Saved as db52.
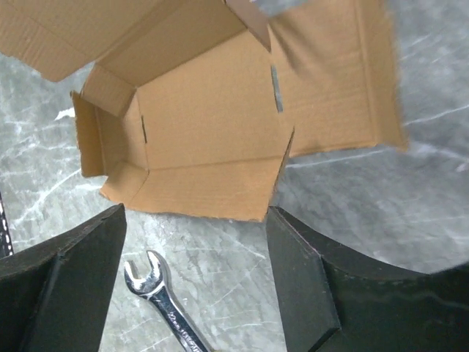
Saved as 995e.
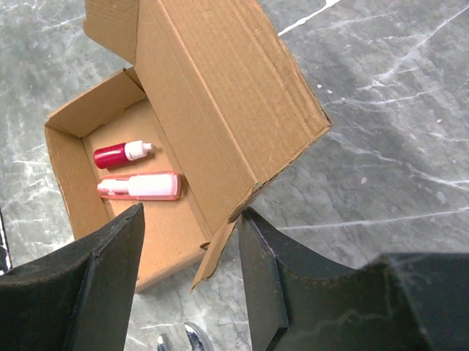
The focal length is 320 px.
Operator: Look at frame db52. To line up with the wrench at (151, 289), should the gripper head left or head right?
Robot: left
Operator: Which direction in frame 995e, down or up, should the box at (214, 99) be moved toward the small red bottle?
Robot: down
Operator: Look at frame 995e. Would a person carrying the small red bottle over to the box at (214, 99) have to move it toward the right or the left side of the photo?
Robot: right
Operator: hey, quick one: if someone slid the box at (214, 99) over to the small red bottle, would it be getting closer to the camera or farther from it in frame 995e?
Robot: farther
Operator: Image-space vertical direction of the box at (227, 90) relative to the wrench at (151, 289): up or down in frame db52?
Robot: up
